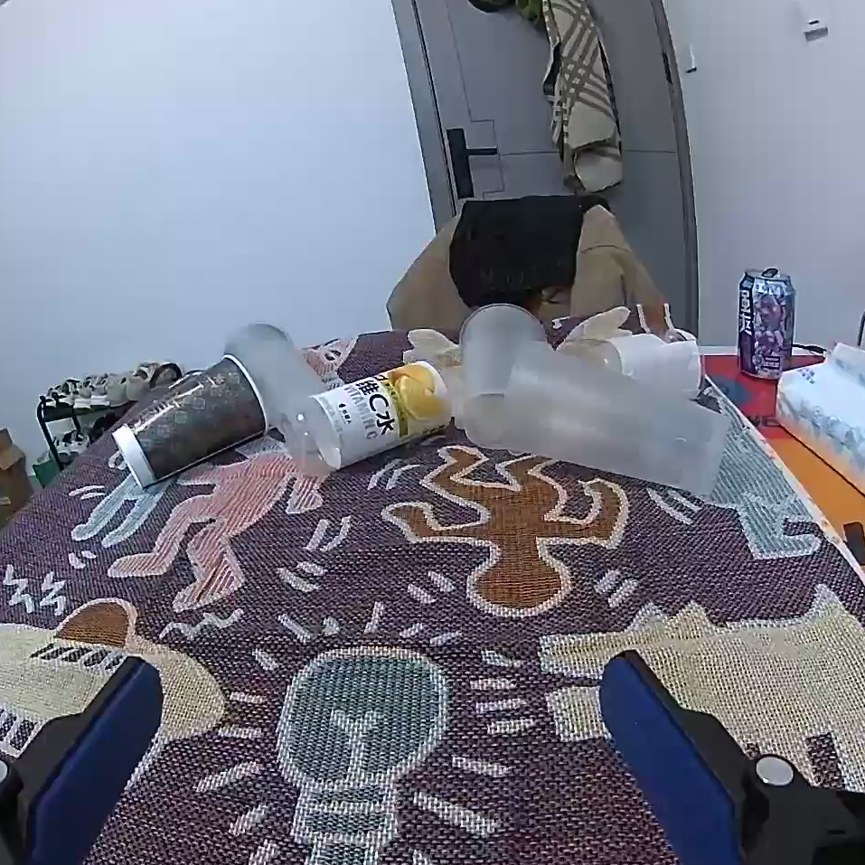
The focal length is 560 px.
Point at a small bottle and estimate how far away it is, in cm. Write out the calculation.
Location: (341, 427)
Endpoints: (287, 447), (446, 386)
Apparent size = √((446 − 287)² + (447 − 386)²) = 170 px
Real size ≈ 13.9 cm
Distance = focal length × real size ÷ apparent size = 560 × 13.9 ÷ 170 = 45.8 cm
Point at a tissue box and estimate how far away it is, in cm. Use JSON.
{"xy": [842, 422], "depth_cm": 30.8}
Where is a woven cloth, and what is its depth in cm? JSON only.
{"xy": [380, 826], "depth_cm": 19.5}
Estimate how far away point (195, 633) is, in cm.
30.9
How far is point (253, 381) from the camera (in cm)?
50.6
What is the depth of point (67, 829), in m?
0.063
